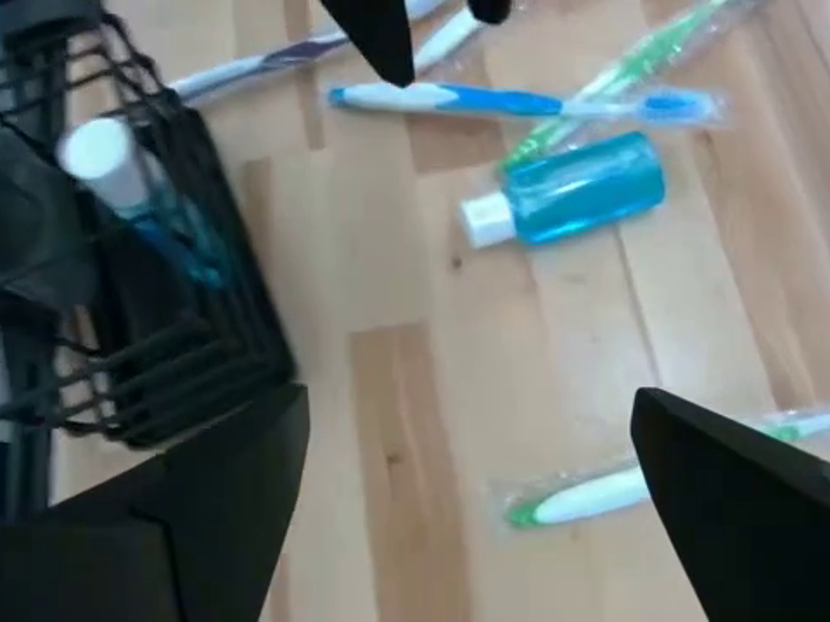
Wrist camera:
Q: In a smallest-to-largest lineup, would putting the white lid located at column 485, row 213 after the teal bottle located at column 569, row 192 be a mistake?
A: yes
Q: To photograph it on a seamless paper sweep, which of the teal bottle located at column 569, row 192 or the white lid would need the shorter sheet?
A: the white lid
